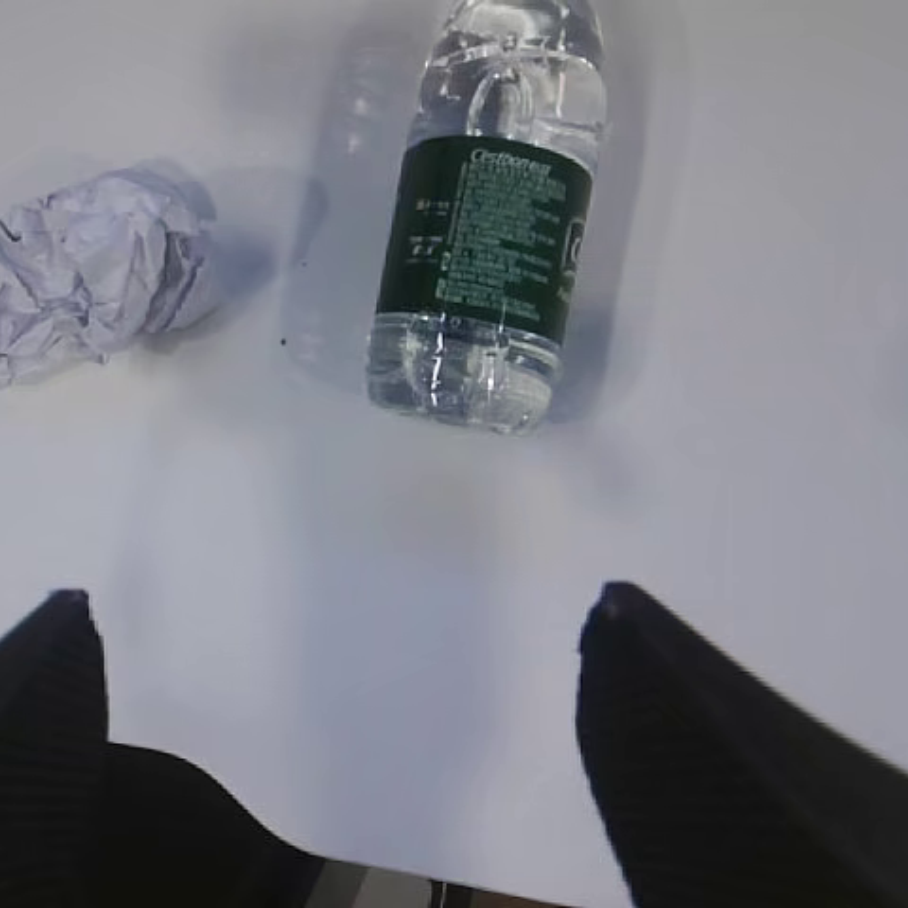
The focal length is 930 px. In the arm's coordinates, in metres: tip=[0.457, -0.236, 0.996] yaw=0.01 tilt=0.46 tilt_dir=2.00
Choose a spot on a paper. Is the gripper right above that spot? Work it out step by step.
Paper: at (87, 275)
Spot straight below the gripper: (439, 487)
Offset right in the image: about -0.105 m
Offset up in the image: about 0.069 m
Image right, in the arm's axes = (cos(yaw), sin(yaw)) = (cos(0.01), sin(0.01)) = (1.000, 0.010)
Image up, in the arm's axes = (-sin(yaw), cos(yaw)) = (-0.010, 1.000)
Move = offset right * image right + offset up * image up = -0.105 * (1.000, 0.010) + 0.069 * (-0.010, 1.000) = (-0.106, 0.068) m
Goal = tip + move = (0.457, -0.236) + (-0.106, 0.068) = (0.351, -0.168) m
Distance to move = sqrt((-0.106)^2 + 0.068^2) = 0.126 m
Lined up (within 0.02 m)? 0.126 >= 0.02, so no
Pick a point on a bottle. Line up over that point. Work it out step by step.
Bottle: at (492, 227)
Spot straight below the gripper: (439, 487)
Offset right in the image: about 0.019 m
Offset up in the image: about 0.080 m
Image right, in the arm's axes = (cos(yaw), sin(yaw)) = (cos(0.01), sin(0.01)) = (1.000, 0.010)
Image up, in the arm's axes = (-sin(yaw), cos(yaw)) = (-0.010, 1.000)
Move = offset right * image right + offset up * image up = 0.019 * (1.000, 0.010) + 0.080 * (-0.010, 1.000) = (0.018, 0.080) m
Goal = tip + move = (0.457, -0.236) + (0.018, 0.080) = (0.475, -0.156) m
Distance to move = sqrt(0.018^2 + 0.080^2) = 0.082 m
Lined up before the move (within 0.02 m)? 0.082 >= 0.02, so no
